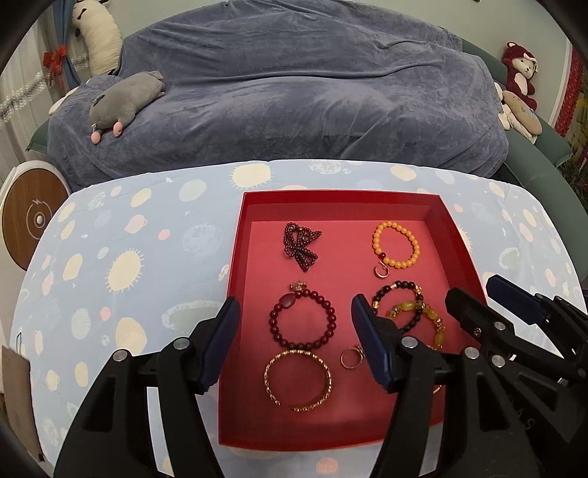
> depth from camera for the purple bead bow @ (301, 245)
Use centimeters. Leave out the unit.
24.9
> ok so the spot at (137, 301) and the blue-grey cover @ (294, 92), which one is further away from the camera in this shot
blue-grey cover @ (294, 92)
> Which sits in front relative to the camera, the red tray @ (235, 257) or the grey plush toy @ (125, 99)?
red tray
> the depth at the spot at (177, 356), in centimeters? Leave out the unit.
6.6
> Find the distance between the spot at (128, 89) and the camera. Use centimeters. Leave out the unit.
59.6
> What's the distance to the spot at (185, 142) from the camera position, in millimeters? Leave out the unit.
672
